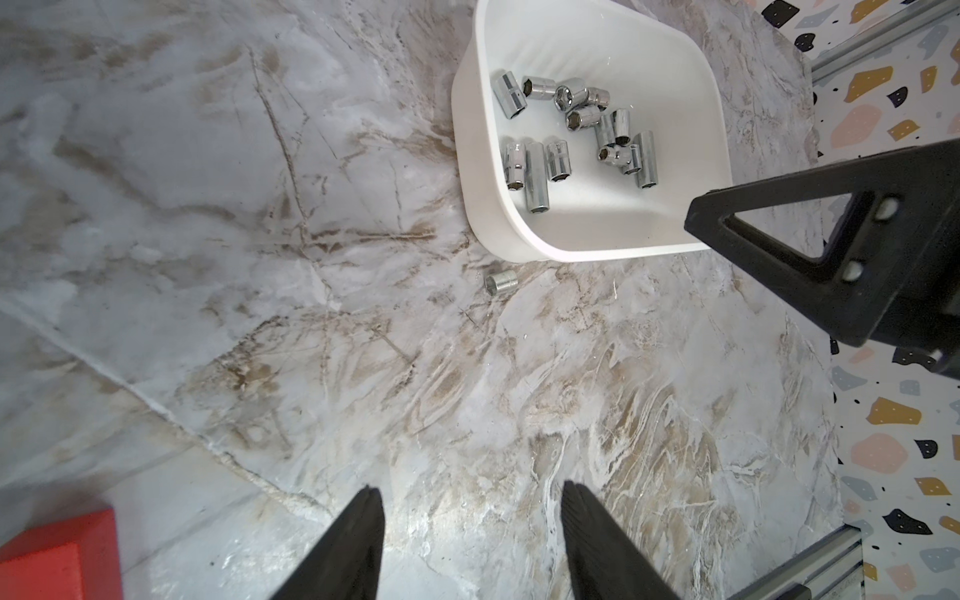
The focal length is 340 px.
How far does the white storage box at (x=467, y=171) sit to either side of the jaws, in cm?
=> Should be 0.4 cm to the left.
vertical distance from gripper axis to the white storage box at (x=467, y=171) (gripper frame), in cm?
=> The white storage box at (x=467, y=171) is 6.6 cm up.
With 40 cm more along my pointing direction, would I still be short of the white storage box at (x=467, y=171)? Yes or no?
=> No.
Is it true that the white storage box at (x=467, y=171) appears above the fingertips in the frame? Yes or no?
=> Yes.
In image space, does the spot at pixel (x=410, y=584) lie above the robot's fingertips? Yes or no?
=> No.
